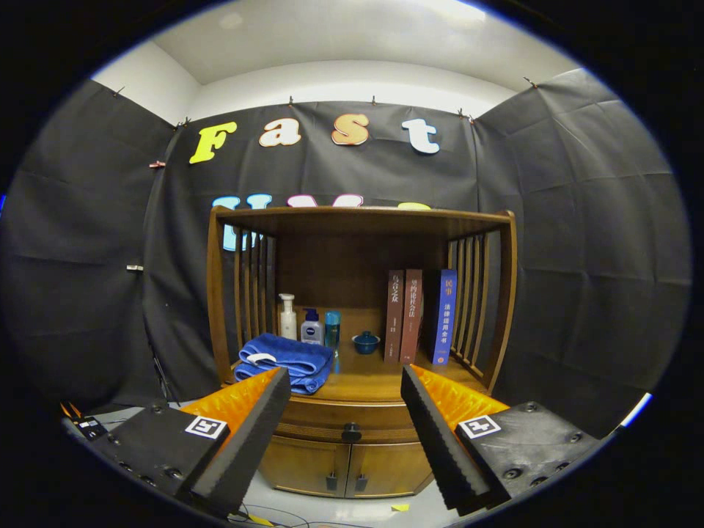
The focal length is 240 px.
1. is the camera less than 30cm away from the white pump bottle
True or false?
false
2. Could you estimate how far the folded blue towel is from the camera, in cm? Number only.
41.6
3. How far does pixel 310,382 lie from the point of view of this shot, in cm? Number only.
38.7
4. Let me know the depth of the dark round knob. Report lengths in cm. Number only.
33.8
